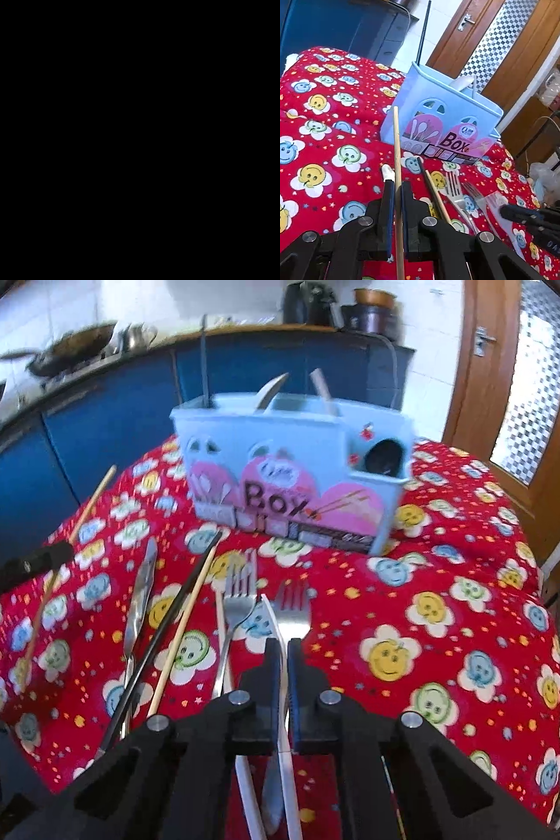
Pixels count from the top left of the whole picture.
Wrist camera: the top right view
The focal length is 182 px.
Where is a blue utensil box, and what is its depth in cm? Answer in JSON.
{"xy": [445, 125], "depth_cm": 23.8}
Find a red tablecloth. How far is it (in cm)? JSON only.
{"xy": [280, 160], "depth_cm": 15.3}
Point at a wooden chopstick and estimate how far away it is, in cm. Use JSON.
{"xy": [398, 172], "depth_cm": 13.4}
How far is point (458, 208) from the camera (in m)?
0.21
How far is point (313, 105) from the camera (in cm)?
24.3
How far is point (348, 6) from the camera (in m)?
0.65
